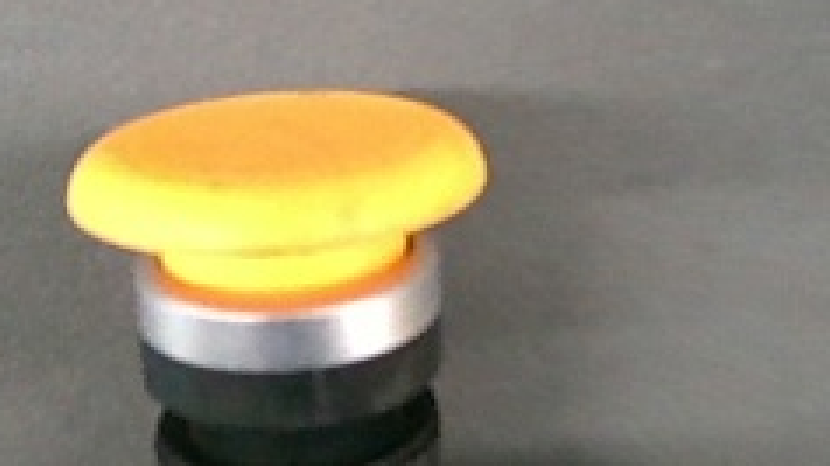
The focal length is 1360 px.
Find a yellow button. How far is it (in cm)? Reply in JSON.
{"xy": [264, 197], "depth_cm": 12.9}
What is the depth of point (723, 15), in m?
0.16
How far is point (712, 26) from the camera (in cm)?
15.8
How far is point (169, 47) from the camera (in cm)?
16.1
